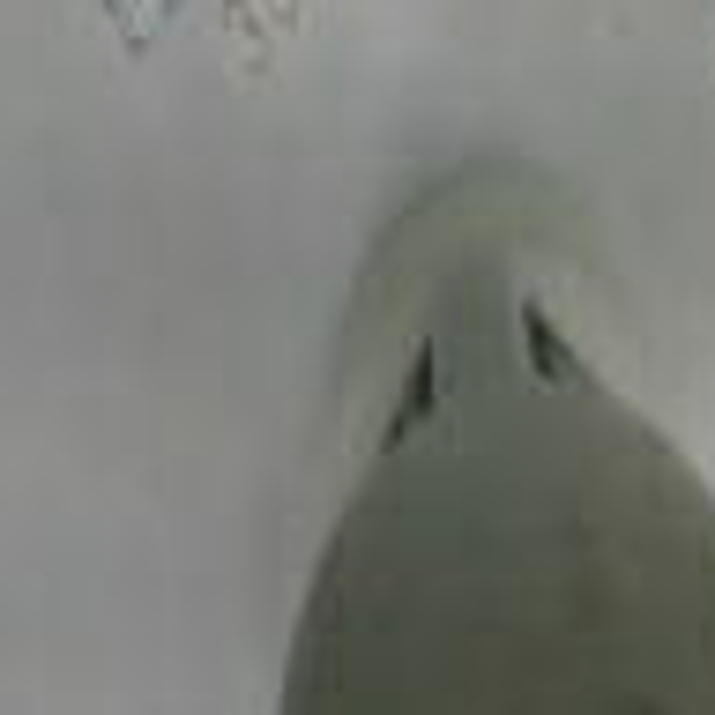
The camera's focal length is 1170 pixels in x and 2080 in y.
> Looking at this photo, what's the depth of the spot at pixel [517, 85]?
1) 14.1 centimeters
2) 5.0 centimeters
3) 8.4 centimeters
1
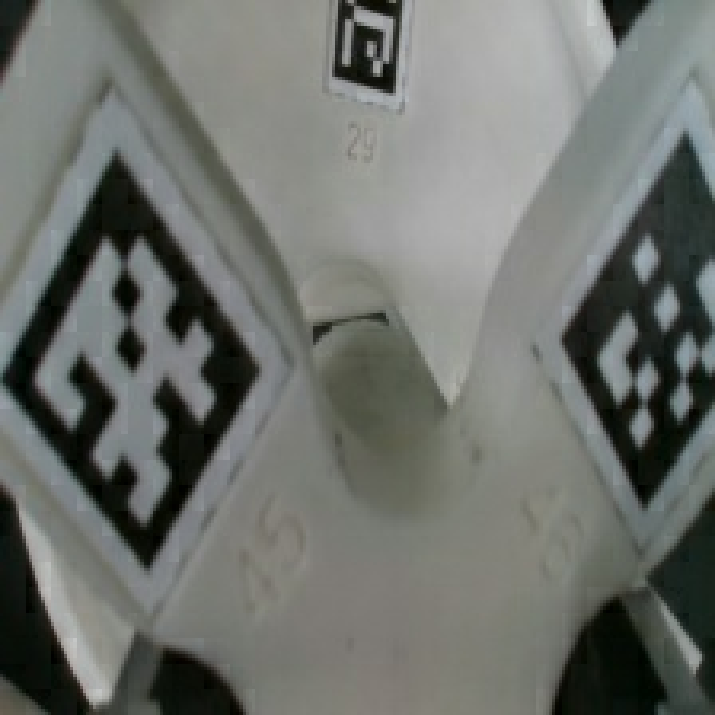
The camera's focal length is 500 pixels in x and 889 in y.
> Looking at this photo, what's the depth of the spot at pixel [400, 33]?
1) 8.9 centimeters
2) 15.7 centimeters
2
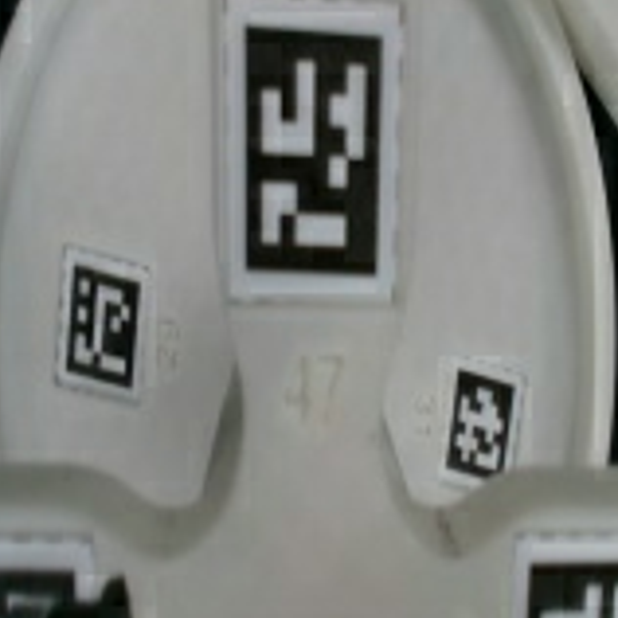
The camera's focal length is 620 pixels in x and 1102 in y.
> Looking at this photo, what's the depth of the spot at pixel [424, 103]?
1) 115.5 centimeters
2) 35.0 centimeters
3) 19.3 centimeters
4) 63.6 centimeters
3
